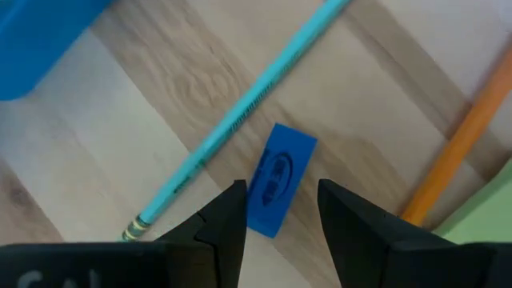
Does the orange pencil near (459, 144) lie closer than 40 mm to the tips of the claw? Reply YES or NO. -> NO.
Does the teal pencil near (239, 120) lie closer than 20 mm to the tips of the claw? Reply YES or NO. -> NO.
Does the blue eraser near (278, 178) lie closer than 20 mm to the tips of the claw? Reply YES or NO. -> YES.
